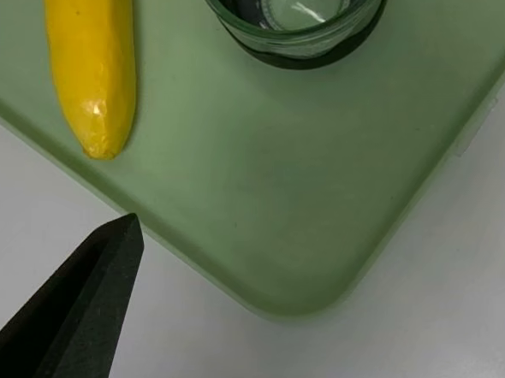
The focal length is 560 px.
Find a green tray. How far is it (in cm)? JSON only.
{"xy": [270, 171], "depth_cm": 25.9}
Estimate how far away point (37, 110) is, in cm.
27.2
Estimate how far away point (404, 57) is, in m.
0.252
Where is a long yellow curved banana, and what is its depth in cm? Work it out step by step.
Pixel: (98, 85)
Edges: (50, 54), (133, 51)
Size in pixels = √((133 − 50)² + (54 − 51)²) = 83 px
Actual size ≈ 3.5 cm
Depth = focal length × actual size / size in pixels = 560 × 3.5 / 83 = 23.6 cm
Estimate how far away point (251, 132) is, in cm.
26.0
